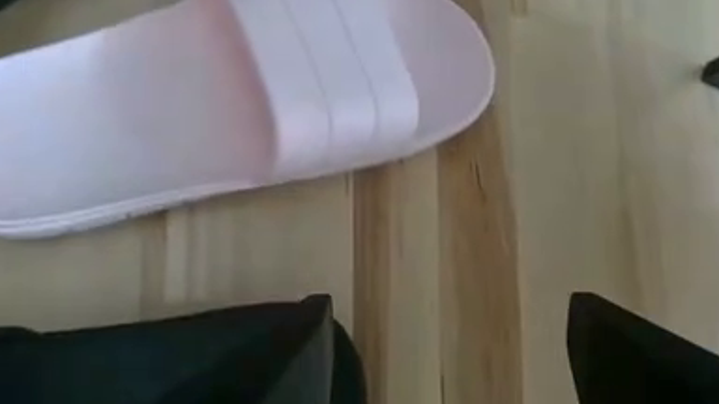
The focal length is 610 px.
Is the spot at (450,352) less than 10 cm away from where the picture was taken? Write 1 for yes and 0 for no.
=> 0
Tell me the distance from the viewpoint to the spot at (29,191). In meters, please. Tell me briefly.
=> Looking through the camera, the spot at (29,191) is about 0.257 m away.
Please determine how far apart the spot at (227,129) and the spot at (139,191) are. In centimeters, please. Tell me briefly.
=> Measured in 3D, the distance from the spot at (227,129) to the spot at (139,191) is 4.6 cm.
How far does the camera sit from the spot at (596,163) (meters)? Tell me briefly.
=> From the lens, the spot at (596,163) is about 0.325 m away.
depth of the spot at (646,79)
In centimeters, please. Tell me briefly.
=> From the viewpoint of this photo, the spot at (646,79) is 34.9 cm away.
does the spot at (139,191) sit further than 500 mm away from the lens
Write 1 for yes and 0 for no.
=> 0
